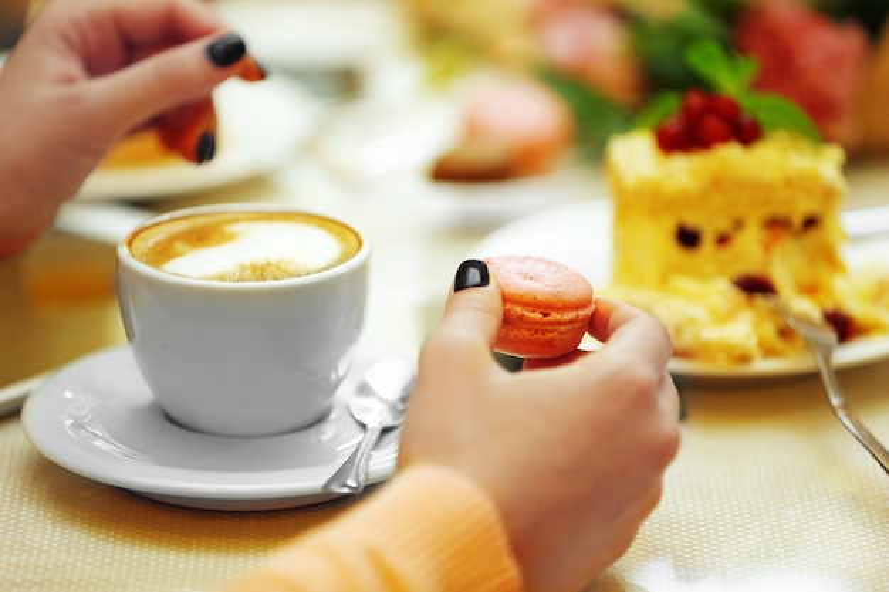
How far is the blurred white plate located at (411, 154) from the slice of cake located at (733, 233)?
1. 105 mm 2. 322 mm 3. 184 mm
2
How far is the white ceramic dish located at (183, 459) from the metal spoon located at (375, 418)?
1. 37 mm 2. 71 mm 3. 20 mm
2
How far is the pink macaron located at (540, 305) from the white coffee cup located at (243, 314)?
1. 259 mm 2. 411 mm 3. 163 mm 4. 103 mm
4
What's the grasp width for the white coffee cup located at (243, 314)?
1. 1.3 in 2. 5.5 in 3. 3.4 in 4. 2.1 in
3
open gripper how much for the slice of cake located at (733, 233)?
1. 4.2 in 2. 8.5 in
1
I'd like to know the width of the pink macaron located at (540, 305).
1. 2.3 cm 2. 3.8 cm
2
